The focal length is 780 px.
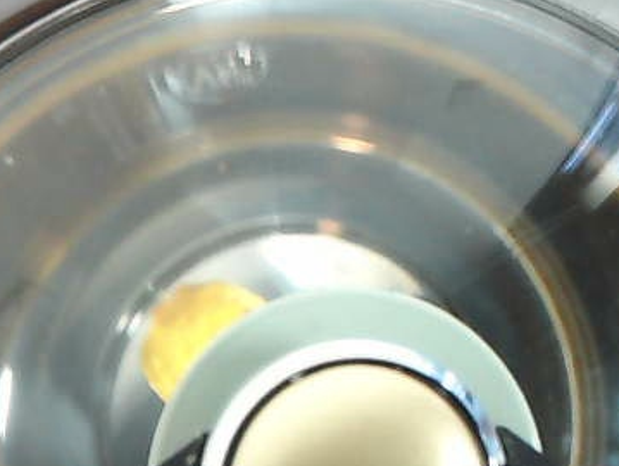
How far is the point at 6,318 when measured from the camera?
0.225 m

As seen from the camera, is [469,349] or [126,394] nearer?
[469,349]

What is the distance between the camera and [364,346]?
0.108 meters

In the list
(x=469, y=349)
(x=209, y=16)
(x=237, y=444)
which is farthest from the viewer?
(x=209, y=16)

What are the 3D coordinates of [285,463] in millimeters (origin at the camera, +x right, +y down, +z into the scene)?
(-3, 31, 105)

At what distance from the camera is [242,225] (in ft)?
0.892

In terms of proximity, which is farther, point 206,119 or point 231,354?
point 206,119

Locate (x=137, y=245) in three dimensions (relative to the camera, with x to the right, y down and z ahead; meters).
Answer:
(-0.055, 0.004, 0.255)

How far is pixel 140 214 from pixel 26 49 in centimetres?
7.6

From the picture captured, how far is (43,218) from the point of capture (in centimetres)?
21.6

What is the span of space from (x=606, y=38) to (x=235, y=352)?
12.0 cm

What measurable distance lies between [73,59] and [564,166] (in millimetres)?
127

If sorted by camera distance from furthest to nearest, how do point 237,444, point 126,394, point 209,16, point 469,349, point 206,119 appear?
point 126,394
point 206,119
point 209,16
point 469,349
point 237,444

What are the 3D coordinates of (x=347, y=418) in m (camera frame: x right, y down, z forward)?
(0.005, 0.025, 0.105)

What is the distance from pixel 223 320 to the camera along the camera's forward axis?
25.6 centimetres

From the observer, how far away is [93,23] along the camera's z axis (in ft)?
0.591

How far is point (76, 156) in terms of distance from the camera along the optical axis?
0.208 metres

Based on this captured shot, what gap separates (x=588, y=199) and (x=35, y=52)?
0.470 feet

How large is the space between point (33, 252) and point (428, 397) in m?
0.149

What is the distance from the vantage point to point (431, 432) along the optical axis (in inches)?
4.12

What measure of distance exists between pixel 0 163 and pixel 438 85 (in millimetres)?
112

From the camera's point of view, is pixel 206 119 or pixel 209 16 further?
pixel 206 119

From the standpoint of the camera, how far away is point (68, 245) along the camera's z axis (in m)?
0.232
